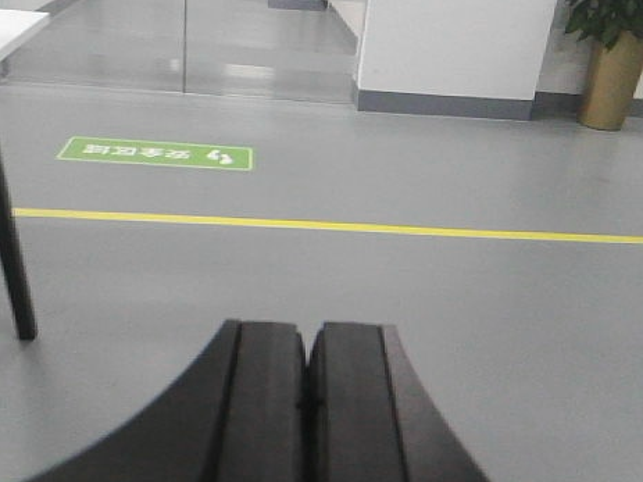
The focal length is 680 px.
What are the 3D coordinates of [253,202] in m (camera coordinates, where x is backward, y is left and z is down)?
(-2.383, 0.237, -0.136)

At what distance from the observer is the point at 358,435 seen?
92 millimetres

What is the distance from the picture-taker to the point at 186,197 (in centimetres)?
234.7

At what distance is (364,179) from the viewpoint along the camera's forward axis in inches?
106.36

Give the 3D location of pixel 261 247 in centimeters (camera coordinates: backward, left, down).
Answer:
(-206.9, 18.0, 2.1)

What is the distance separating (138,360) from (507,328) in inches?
36.73

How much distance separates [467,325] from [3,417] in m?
1.101

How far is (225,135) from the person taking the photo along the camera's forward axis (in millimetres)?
3030

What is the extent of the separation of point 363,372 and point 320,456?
0.020 meters

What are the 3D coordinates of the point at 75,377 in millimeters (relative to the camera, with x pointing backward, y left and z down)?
(-1422, 511, 283)

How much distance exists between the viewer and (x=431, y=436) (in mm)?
94

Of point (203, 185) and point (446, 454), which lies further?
point (203, 185)

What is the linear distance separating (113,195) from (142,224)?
10.59 inches

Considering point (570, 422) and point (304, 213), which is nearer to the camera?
point (570, 422)

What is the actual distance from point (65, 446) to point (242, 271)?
768 millimetres

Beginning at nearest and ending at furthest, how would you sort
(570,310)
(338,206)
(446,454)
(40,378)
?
(446,454)
(40,378)
(570,310)
(338,206)

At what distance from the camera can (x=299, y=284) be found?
189.5 cm

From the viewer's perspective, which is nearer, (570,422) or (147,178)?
(570,422)

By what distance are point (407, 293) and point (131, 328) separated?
75.6 cm

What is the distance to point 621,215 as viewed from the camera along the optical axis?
8.605ft

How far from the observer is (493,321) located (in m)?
1.823

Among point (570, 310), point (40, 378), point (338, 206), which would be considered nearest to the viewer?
point (40, 378)

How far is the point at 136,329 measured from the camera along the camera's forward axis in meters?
1.607
